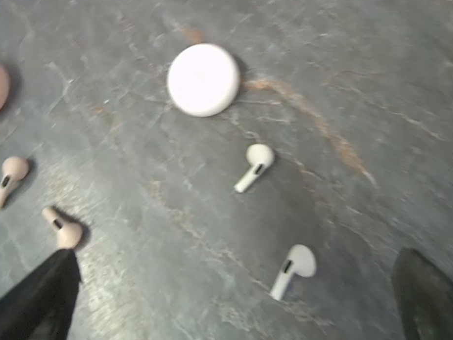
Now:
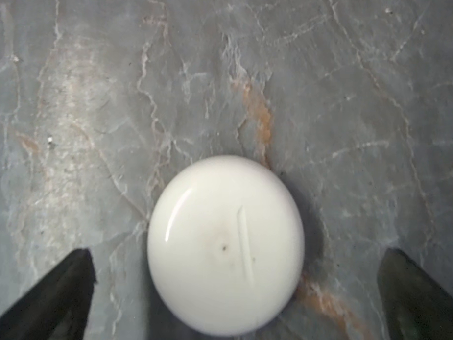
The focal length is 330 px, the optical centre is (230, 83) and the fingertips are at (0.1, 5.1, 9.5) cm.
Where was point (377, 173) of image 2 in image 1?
[252, 27]
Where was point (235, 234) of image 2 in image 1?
[202, 71]
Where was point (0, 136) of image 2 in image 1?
[82, 114]
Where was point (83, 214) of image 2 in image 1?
[139, 119]
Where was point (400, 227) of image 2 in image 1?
[272, 40]
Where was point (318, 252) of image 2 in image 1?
[245, 68]
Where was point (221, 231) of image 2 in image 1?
[196, 68]
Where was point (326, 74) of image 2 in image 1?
[213, 4]
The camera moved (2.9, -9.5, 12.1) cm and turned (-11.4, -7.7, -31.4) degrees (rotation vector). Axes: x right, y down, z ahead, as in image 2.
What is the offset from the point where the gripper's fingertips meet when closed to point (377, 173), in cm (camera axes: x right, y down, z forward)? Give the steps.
Same point in image 1: (252, 27)
Lens distortion: small
With the camera's turn undone = (252, 27) rotated by (11.4, 7.7, 31.4) degrees = (344, -9)
Parallax in y = -9 − 173 = -182 px
Pixels from centre = -9 − 83 = -92 px
Depth = (focal length × move down − pixels from centre × move ahead) / parallax = (330 × (-9.5) − (-92) × 12.1) / (-182) = (-3135 − (-1113.2)) / (-182) = -2021.8 / (-182) = 11.1 cm
Right of the camera ≈ 5.0 cm
Down from the camera ≈ 2.9 cm
Offset = (right, down, depth) − fingertips = (5.0, 2.9, 11.1) − (0.1, 5.1, 9.5) = (4.9, -2.2, 1.6) cm
Between the fingers? no
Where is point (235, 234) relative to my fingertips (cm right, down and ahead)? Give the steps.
Same point in image 1: (202, 71)
Lens distortion: small
With the camera's turn undone = (202, 71) rotated by (11.4, 7.7, 31.4) degrees = (273, 6)
Parallax in y = 6 − 234 = -228 px
Pixels from centre = 6 − 83 = -77 px
Depth = (focal length × move down − pixels from centre × move ahead) / parallax = (330 × (-9.5) − (-77) × 12.1) / (-228) = (-3135 − (-931.7)) / (-228) = -2203.3 / (-228) = 9.7 cm
Right of the camera ≈ 0.1 cm
Down from the camera ≈ 4.1 cm
Offset = (right, down, depth) − fingertips = (0.1, 4.1, 9.7) − (0.1, 5.1, 9.5) = (0.0, -1.0, 0.2) cm
Between the fingers? maybe
